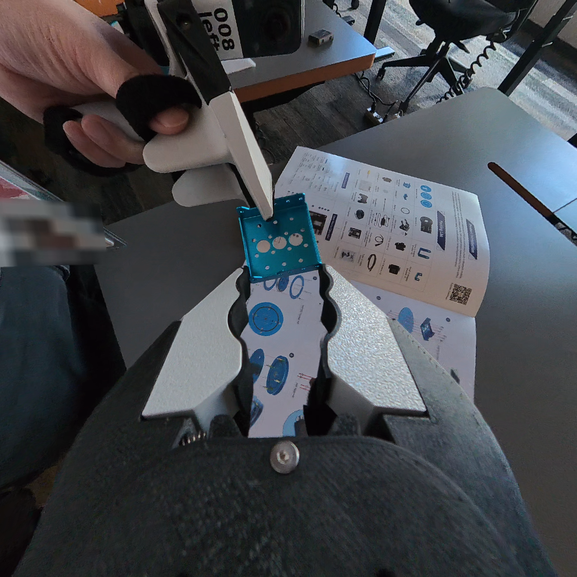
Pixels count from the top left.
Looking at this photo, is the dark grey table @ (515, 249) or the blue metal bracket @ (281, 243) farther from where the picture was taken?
the dark grey table

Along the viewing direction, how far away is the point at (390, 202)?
about 33.4 cm

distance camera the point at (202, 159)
about 13.0 cm

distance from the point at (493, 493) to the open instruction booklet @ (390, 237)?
about 29.0 cm

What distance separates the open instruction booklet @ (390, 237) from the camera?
about 30.4 cm

